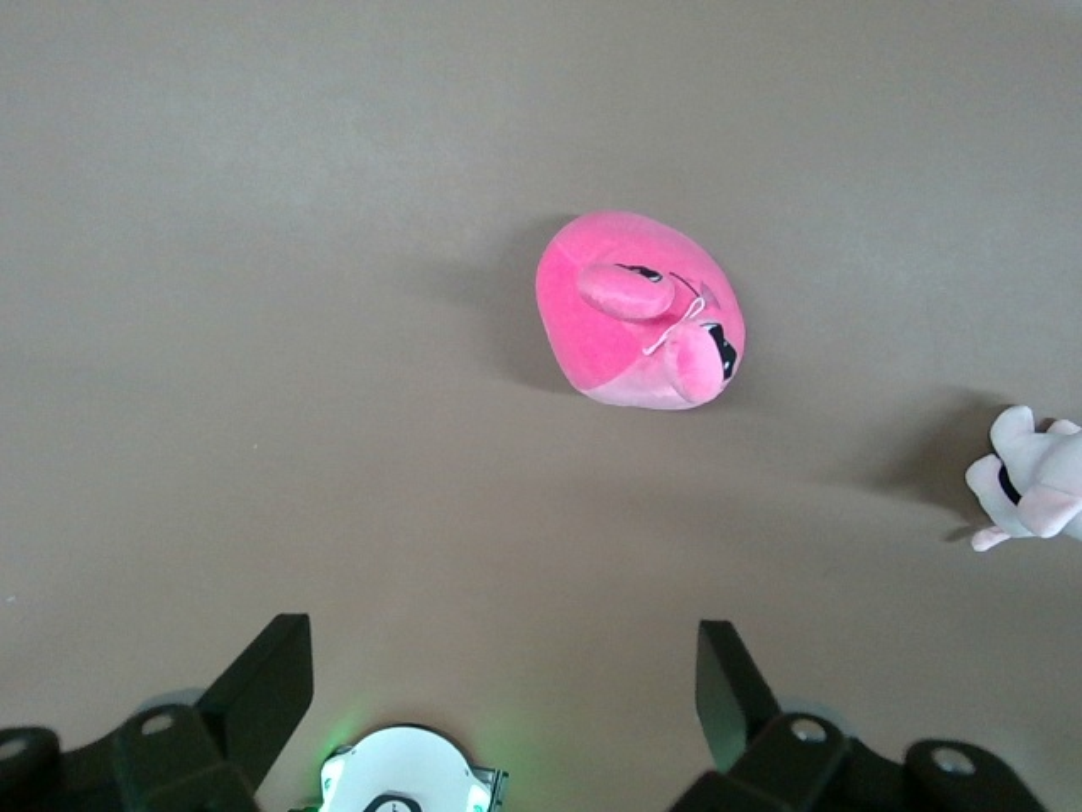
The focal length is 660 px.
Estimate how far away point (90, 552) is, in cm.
66.2
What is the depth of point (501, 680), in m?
0.685
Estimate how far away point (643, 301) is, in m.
0.405
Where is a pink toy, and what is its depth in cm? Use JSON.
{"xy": [639, 312], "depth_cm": 40.8}
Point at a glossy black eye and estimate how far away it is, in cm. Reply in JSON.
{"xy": [712, 329], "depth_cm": 42.8}
